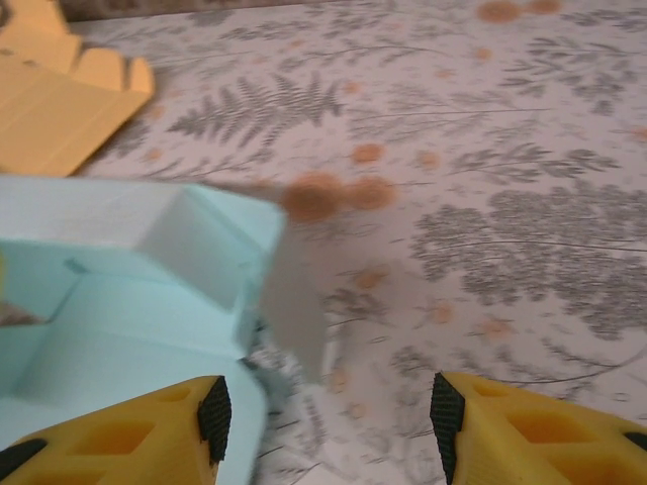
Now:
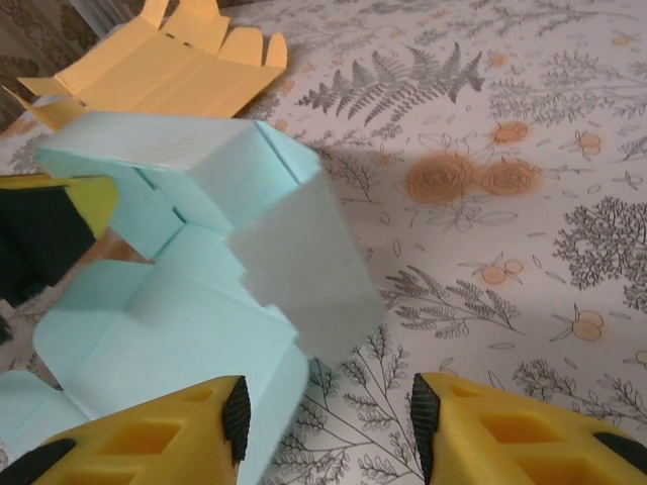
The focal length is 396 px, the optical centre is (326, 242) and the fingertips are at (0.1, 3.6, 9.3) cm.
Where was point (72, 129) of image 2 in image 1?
out of view
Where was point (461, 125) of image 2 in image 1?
[326, 148]
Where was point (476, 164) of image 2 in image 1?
[343, 183]
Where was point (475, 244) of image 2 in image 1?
[349, 254]
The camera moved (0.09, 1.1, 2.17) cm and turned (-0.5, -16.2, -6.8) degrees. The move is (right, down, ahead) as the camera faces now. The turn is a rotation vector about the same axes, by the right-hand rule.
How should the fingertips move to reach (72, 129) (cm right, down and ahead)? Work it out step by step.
Same point in image 1: out of view, so can't triangulate
Depth by eye ≈ 21.8 cm
Right of the camera ≈ -14.2 cm
Down from the camera ≈ -6.3 cm
From the fingertips = (right, down, depth) - fingertips = (-14.2, -6.3, 21.8) - (0.1, 3.6, 9.3) = (-14.3, -9.9, 12.5) cm
Between the fingers? no
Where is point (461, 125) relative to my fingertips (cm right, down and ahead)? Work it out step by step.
Same point in image 1: (326, 148)
Lens distortion: small
With the camera's turn undone = (326, 148) rotated by (0.5, 16.2, 6.8) degrees = (453, 148)
Shift in y = 148 - 125 = 23 px
Pixels from centre = 148 - 242 = -94 px
Depth = (focal length · move down - pixels from centre · move ahead) / shift = (396 · 1.1 - (-94) · 2.17) / 23 = (435.6 - (-203.98)) / 23 = 639.58 / 23 = 27.8 cm
Right of the camera = (x - centre x) · depth / focal length = (461 - 326) · 27.8 / 396 = 9.5 cm
Down from the camera = (y - centre y) · depth / focal length = (125 - 242) · 27.8 / 396 = -8.2 cm
From the fingertips = (right, down, depth) - fingertips = (9.5, -8.2, 27.8) - (0.1, 3.6, 9.3) = (9.4, -11.8, 18.5) cm
Between the fingers? no
